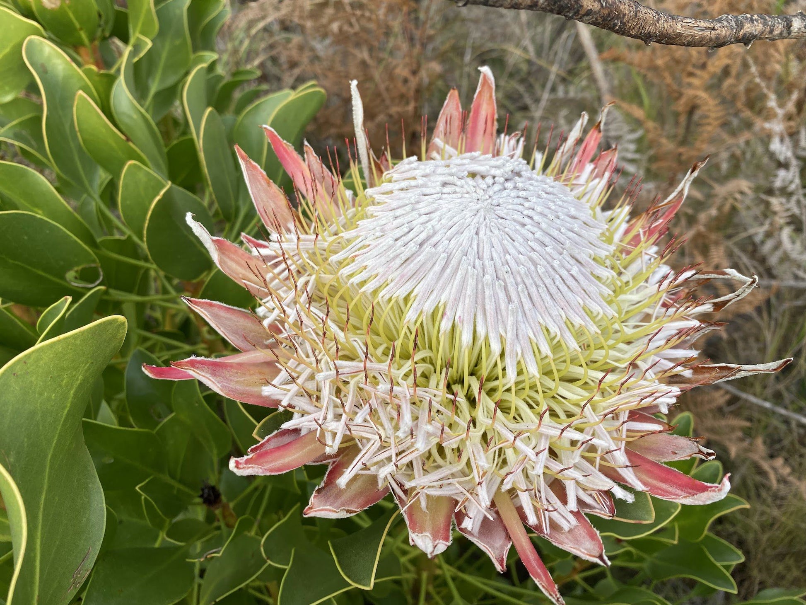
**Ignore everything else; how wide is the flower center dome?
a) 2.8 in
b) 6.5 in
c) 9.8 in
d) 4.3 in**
a) 2.8 in

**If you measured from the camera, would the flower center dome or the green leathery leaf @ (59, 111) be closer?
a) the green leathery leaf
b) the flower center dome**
b) the flower center dome

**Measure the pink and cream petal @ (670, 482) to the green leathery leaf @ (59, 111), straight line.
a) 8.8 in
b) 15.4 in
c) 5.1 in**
a) 8.8 in

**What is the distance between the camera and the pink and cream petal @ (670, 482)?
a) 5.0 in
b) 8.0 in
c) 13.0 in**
b) 8.0 in

